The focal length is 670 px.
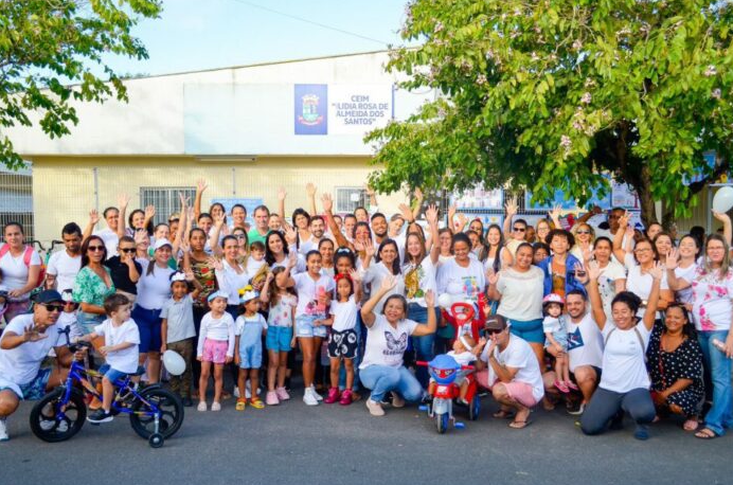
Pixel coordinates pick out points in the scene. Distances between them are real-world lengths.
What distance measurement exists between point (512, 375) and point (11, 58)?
7.95 m

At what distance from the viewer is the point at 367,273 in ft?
24.1

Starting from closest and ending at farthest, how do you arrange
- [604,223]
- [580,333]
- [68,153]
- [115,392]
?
[115,392] → [580,333] → [604,223] → [68,153]

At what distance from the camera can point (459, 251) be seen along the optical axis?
725 centimetres

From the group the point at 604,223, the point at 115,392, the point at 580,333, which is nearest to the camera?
the point at 115,392

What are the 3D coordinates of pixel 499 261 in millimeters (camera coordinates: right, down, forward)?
(1688, 236, 8516)

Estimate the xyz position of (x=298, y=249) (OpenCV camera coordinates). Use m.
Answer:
(-0.88, 0.09, 8.58)

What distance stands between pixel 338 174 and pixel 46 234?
817 cm

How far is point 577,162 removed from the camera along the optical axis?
26.2 ft

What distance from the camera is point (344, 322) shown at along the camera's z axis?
7.01 meters

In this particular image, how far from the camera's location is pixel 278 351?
715 centimetres

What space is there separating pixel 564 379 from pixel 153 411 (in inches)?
157

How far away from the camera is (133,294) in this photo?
22.6 feet

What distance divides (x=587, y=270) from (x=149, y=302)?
175 inches

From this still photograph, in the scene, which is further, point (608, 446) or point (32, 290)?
point (32, 290)

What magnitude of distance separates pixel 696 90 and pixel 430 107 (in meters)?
4.22

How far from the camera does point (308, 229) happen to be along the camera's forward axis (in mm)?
8895

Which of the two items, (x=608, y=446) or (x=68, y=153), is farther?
(x=68, y=153)

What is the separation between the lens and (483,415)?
664 cm

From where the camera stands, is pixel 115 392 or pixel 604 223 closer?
pixel 115 392

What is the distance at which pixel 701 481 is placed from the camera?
4.89 meters

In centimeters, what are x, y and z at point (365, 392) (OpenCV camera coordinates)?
(-1, 168, 745)

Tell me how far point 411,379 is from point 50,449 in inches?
130
